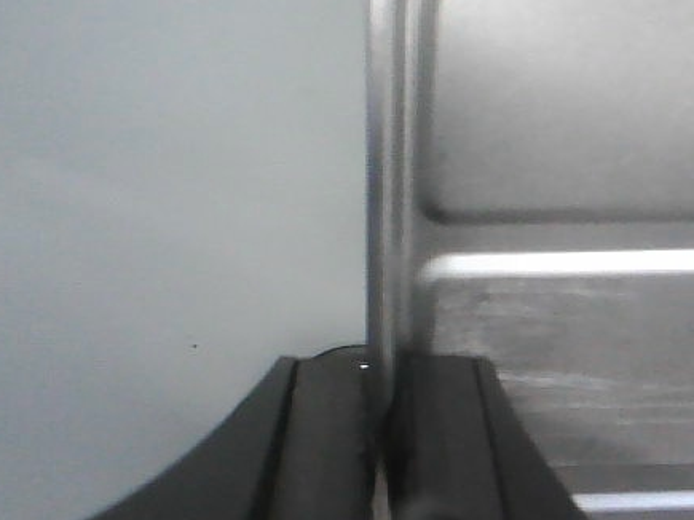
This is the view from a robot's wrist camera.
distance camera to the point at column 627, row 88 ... 11 centimetres
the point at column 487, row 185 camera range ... 12 centimetres
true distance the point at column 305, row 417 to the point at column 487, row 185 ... 4 centimetres
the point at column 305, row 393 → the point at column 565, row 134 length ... 5 centimetres
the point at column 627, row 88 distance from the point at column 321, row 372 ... 6 centimetres
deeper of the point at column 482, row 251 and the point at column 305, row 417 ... the point at column 482, row 251
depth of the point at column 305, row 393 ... 10 centimetres
